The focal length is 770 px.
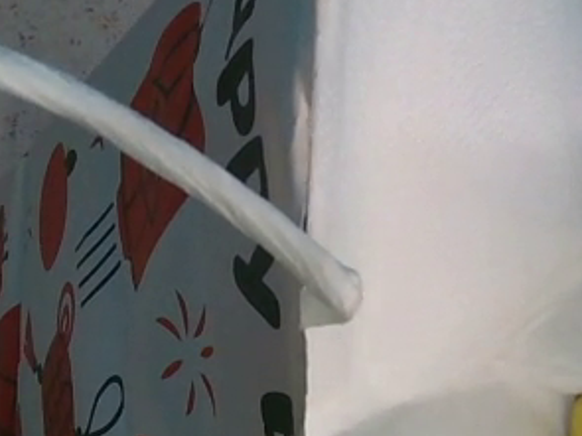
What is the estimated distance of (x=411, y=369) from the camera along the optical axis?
0.14 meters

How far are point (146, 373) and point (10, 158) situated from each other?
214 millimetres

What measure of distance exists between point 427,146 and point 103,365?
0.272 feet

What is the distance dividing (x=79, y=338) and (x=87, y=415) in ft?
0.06

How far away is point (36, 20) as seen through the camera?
343 mm

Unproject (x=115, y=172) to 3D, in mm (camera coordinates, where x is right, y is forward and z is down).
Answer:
(-39, 168, -10)

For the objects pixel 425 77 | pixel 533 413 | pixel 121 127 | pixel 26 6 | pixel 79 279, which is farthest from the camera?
pixel 26 6

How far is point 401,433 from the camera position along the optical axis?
0.14 m

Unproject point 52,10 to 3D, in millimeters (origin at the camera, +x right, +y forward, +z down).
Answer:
(-109, 348, -95)

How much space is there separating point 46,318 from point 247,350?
0.386 ft

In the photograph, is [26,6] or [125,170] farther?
[26,6]

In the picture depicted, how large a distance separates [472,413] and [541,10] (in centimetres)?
7.8

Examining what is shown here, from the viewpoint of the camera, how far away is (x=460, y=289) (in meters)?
0.14

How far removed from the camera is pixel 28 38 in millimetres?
339

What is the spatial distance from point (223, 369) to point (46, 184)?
0.13 meters

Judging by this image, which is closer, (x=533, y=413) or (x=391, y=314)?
(x=391, y=314)

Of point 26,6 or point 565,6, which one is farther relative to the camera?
point 26,6

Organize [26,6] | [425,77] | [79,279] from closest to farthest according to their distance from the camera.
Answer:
1. [425,77]
2. [79,279]
3. [26,6]

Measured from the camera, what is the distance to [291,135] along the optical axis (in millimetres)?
94

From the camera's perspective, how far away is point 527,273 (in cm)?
14.4

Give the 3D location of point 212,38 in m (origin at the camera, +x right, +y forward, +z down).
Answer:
(-0.012, 0.119, -0.028)

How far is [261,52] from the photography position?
0.10 meters

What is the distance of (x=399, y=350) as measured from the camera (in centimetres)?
13.9
